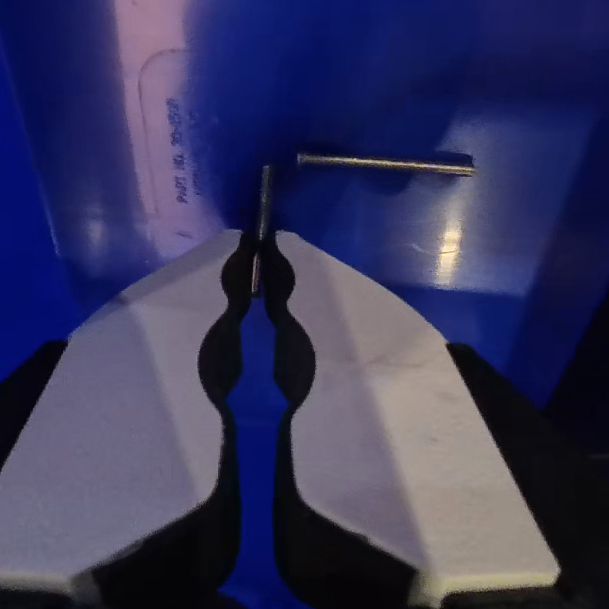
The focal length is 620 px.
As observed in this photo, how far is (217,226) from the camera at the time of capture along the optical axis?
0.14m

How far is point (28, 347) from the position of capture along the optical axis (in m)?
0.14

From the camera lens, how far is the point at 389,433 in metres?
0.08

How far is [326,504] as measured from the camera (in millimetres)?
71

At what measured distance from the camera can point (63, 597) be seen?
0.06 meters

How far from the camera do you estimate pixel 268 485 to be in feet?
0.59

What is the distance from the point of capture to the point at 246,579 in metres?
0.14
